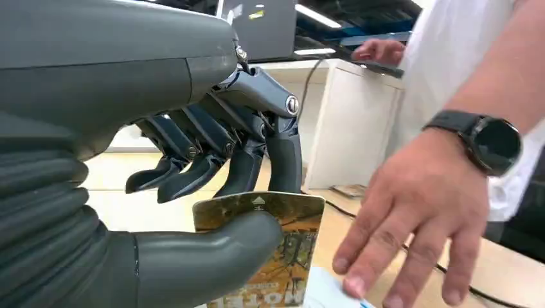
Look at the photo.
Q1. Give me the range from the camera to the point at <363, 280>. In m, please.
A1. Close to 0.192 m.

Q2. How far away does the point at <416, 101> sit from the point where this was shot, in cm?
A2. 57.8 cm, roughly.

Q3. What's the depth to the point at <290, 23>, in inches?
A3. Its depth is about 23.8 in.

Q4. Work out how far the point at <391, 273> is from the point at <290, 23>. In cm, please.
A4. Estimated: 53.4 cm.

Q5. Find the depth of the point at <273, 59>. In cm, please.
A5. I'd say 65.4 cm.

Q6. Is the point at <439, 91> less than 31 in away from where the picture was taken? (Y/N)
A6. Y

